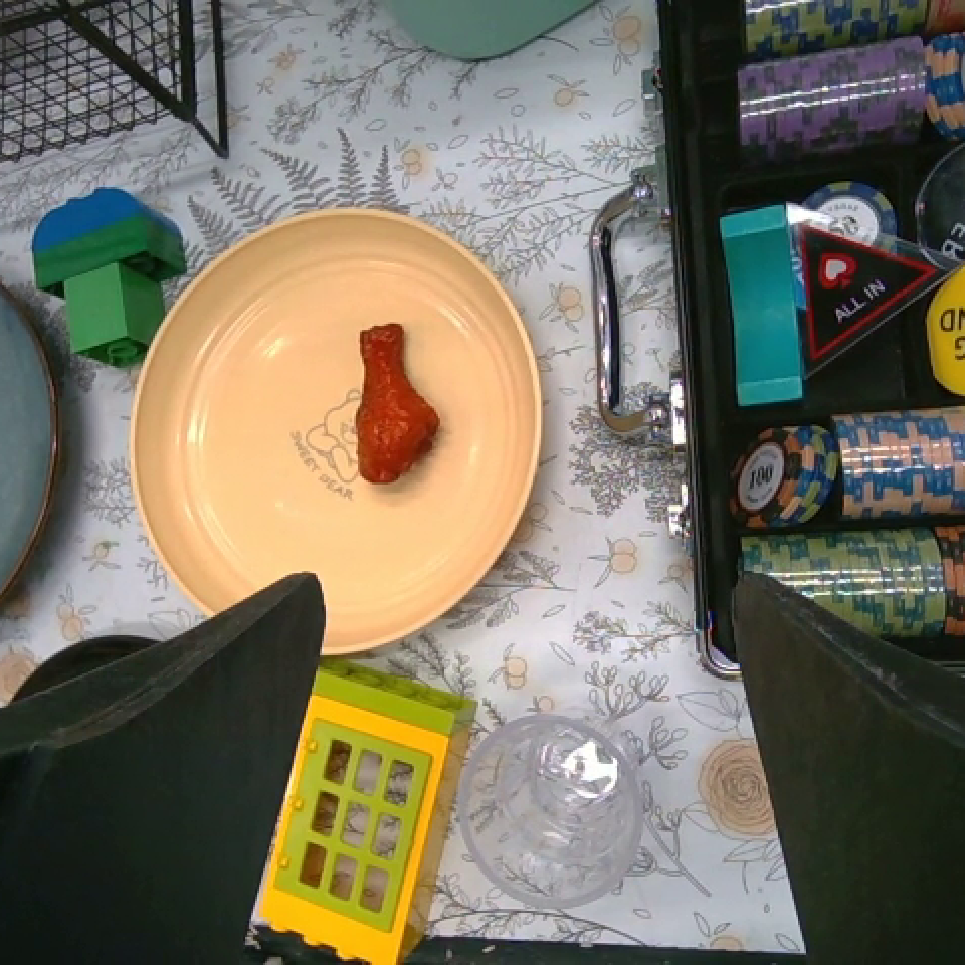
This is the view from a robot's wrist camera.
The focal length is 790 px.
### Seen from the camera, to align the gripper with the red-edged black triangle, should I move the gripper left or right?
Right.

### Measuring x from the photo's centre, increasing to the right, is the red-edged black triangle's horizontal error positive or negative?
Positive.

